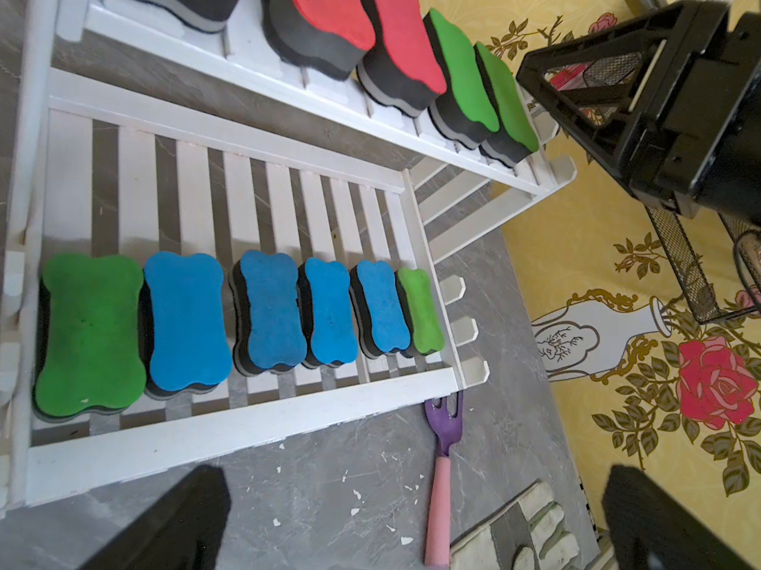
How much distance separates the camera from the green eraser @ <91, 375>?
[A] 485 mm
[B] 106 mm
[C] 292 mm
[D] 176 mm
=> D
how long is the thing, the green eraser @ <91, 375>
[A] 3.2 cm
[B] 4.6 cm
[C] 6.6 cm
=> C
